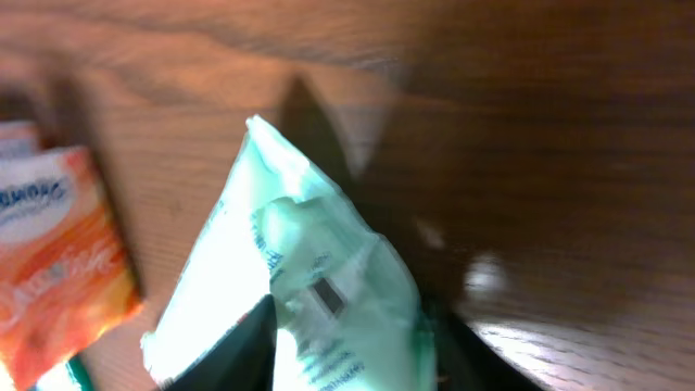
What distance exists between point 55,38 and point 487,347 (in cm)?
16.2

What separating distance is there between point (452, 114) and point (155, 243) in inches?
4.76

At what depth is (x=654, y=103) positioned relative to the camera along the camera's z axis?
0.062 meters

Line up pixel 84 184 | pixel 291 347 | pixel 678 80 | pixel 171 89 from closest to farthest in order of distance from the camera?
pixel 678 80, pixel 291 347, pixel 171 89, pixel 84 184

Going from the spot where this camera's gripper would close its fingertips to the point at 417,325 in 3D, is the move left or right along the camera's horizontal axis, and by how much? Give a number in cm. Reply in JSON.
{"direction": "right", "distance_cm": 1.8}

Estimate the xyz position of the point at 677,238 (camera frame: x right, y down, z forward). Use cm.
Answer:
(6.4, 0.9, 6.7)

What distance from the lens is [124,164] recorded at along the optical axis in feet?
0.425

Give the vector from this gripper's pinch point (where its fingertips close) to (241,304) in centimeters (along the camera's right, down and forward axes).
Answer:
(-3.0, -0.3, 0.8)

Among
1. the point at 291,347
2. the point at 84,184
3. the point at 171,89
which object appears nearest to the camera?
the point at 291,347

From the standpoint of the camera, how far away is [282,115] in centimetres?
9.5

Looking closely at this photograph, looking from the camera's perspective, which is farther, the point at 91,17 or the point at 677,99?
the point at 91,17

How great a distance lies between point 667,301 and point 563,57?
54 millimetres

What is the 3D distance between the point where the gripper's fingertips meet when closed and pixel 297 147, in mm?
49

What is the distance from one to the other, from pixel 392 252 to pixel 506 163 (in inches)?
1.38

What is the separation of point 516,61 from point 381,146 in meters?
0.033

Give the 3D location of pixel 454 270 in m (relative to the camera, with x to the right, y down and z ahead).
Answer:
(0.028, 0.019, 0.089)

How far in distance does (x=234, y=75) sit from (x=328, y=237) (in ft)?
0.171

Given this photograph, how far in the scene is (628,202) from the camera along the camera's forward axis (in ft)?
0.226

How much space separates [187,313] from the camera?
0.126 metres

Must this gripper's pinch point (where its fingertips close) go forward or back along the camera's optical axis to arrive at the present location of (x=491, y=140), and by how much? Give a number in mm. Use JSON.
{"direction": "back", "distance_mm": 19}

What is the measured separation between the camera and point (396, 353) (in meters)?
0.078

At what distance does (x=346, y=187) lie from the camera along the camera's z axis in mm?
94

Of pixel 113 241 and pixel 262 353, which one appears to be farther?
pixel 113 241

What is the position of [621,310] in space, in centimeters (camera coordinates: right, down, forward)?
(6.0, 2.5, 7.6)

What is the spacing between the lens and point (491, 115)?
0.242 feet

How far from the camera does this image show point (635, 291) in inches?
2.89
